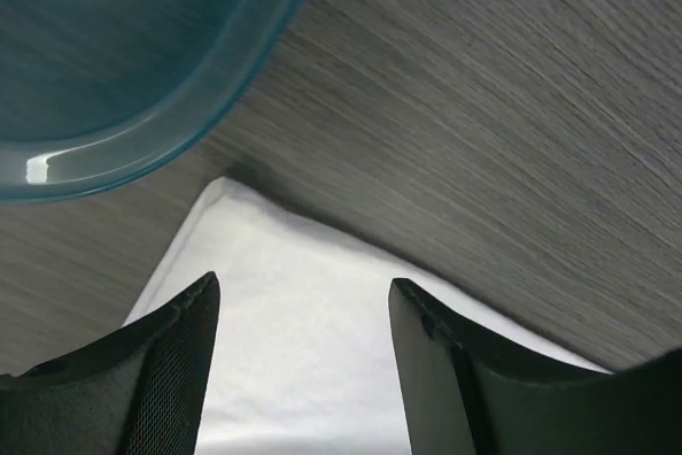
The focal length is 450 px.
**Question:** how far from the cloth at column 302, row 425 are the gripper tips right now
Use cm. Digits only.
**Answer:** 15.6

**Question:** How should I move, left or right, to get my gripper in line with the translucent teal plastic tub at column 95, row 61?
**Answer:** left

**Question:** how far forward must the claw go to be level with the translucent teal plastic tub
Use cm. Digits only.
**Answer:** 8.4

